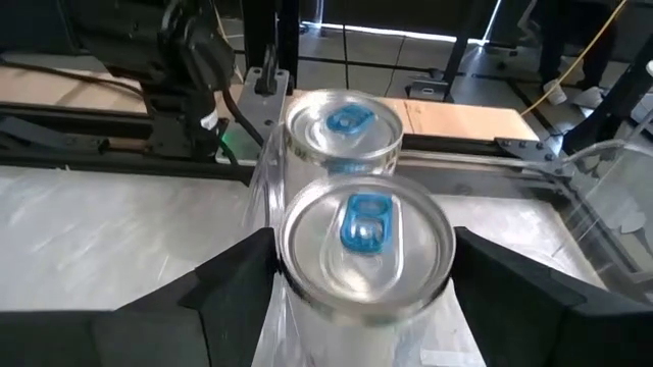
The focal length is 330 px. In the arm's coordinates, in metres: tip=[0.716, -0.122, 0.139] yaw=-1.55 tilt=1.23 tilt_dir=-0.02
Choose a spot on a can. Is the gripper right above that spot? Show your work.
Can: at (364, 245)
Going straight down, the gripper lands at: (364, 240)
Gap right in the image ≈ -0.003 m
Gap up in the image ≈ -0.011 m
Image right, in the arm's axes = (cos(yaw), sin(yaw)) = (cos(-1.55), sin(-1.55)) = (0.021, -1.000)
Image up, in the arm's axes = (-sin(yaw), cos(yaw)) = (1.000, 0.021)
Move = gap right · image right + gap up · image up = -0.003 · (0.021, -1.000) + (-0.011) · (1.000, 0.021) = (-0.011, 0.003) m
Target = tip + move = (0.716, -0.122) + (-0.011, 0.003) = (0.705, -0.119) m
Distance to move = √((-0.011)² + 0.003²) = 0.011 m
Lined up (within 0.02 m)? 0.011 < 0.02, so yes
